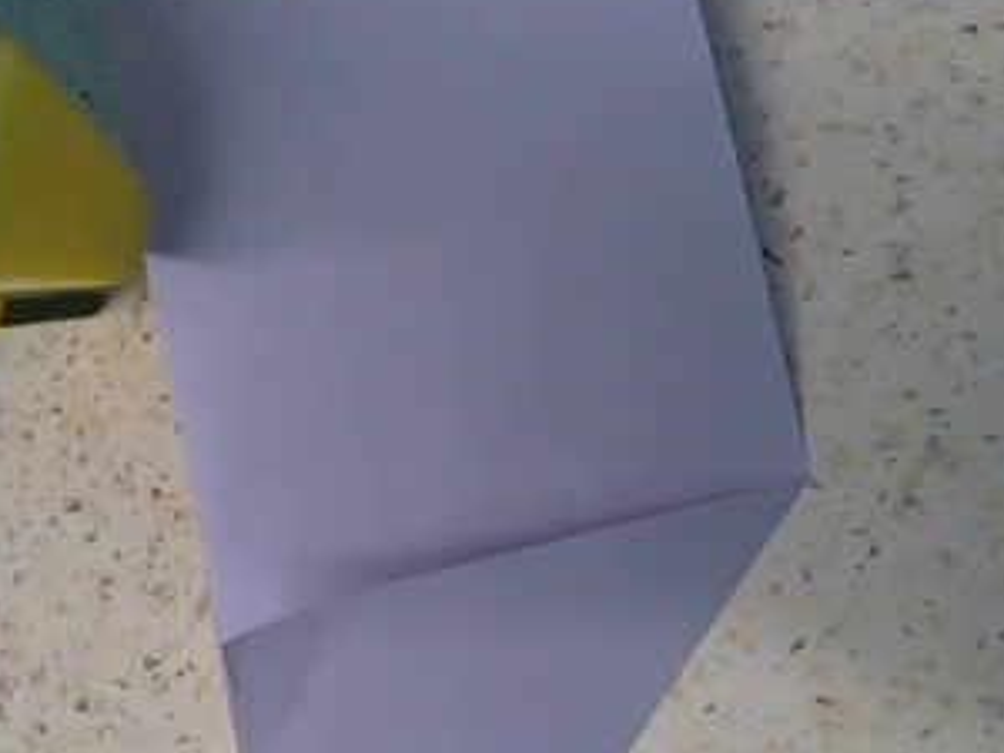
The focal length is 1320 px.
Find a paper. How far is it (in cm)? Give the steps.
Pixel: (483, 396)
Edges: (211, 576), (804, 469)
Size in the image = sqrt((804 - 211)^2 + (576 - 469)^2) = 603 px
Physical size: about 10.4 cm
Depth = focal length * physical size / size in the image = 1320 * 10.4 / 603 = 22.8 cm
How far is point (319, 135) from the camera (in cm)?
23.8
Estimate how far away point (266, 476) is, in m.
0.233
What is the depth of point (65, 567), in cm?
26.5
